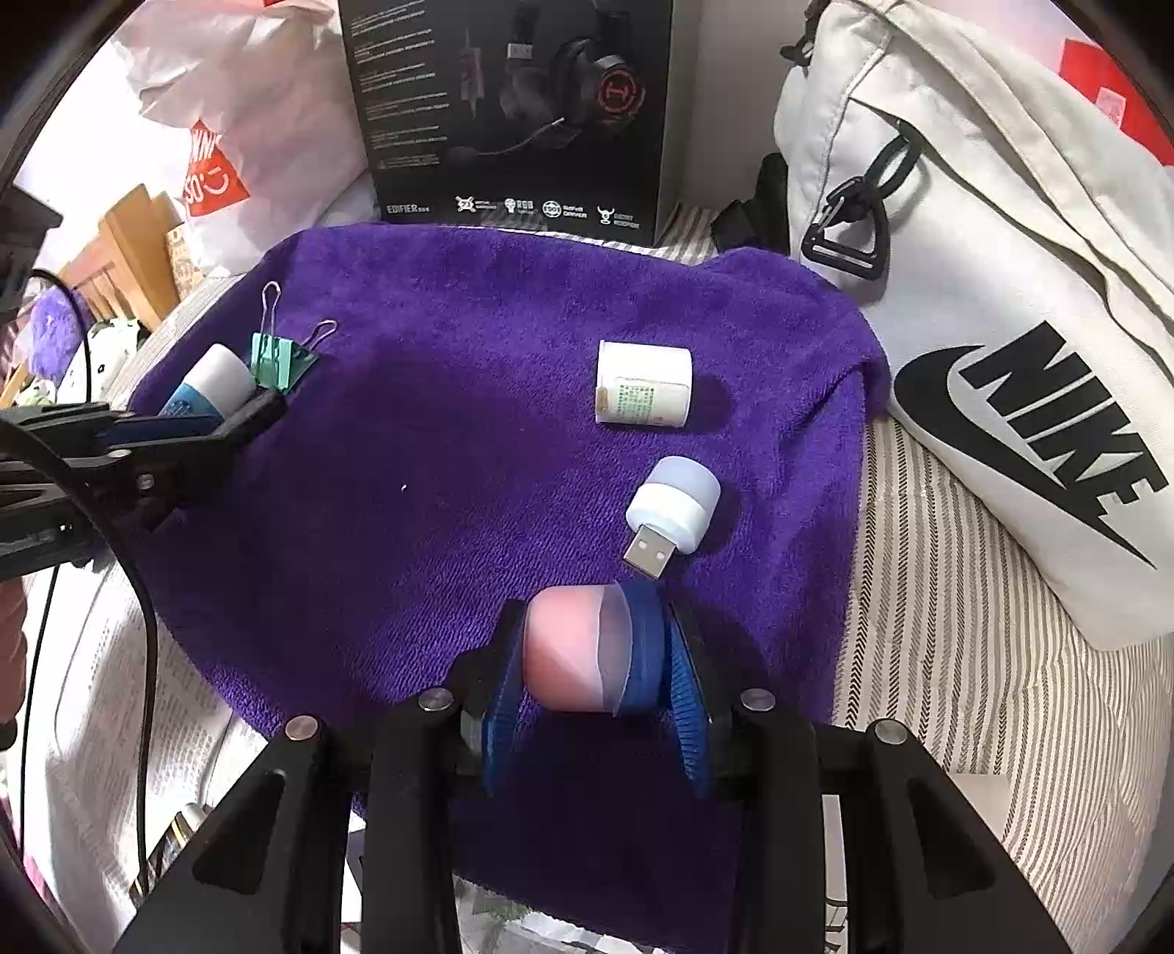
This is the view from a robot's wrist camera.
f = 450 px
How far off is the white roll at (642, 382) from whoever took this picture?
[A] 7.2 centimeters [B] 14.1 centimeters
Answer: B
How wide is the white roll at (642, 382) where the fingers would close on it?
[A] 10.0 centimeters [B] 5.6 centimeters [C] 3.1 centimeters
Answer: C
